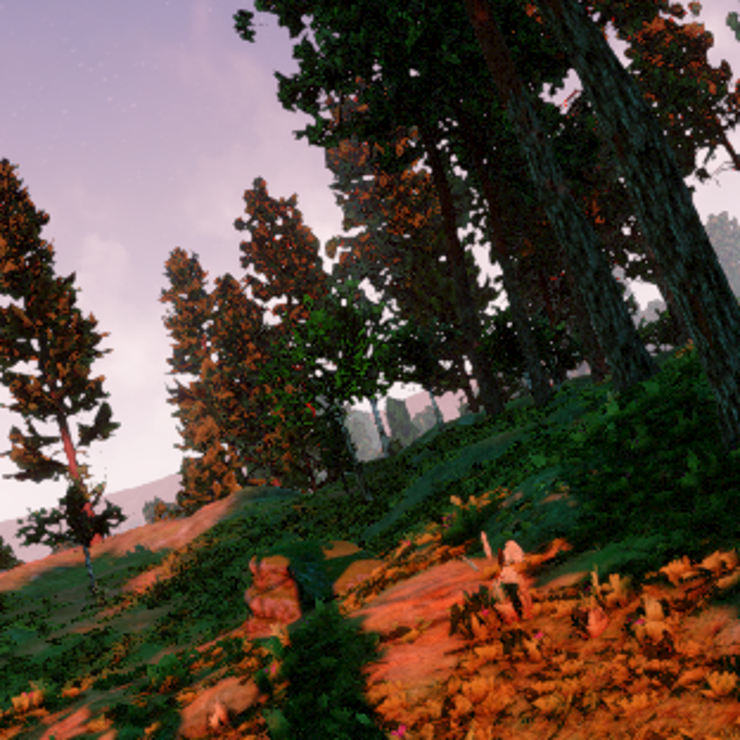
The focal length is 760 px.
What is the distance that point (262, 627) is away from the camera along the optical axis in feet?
49.0

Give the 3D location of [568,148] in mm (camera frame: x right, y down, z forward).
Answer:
(7859, -8747, 29517)

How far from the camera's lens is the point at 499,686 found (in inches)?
254

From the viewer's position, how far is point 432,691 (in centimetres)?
657

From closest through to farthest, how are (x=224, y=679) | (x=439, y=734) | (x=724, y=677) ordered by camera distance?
1. (x=724, y=677)
2. (x=439, y=734)
3. (x=224, y=679)

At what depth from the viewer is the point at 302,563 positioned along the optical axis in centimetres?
1571

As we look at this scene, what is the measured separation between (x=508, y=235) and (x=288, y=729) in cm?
5065

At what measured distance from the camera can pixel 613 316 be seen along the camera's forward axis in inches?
766

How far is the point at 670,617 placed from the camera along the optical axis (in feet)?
20.3

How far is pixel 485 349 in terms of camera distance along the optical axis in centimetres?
3533

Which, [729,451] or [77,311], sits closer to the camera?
[729,451]

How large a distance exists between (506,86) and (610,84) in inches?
521

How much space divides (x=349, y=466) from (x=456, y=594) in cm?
2463

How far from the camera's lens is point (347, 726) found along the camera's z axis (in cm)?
641

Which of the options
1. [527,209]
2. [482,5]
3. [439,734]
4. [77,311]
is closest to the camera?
[439,734]

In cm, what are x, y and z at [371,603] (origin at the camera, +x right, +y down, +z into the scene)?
(4, 302, 988)

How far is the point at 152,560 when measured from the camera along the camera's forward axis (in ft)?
123

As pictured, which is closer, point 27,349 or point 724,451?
point 724,451

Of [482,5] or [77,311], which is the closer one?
[482,5]

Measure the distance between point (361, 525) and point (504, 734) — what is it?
18.7m

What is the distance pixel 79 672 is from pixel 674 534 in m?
18.2

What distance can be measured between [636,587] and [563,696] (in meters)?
1.44

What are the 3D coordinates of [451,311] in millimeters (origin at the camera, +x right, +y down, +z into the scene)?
(7148, -5008, 64721)
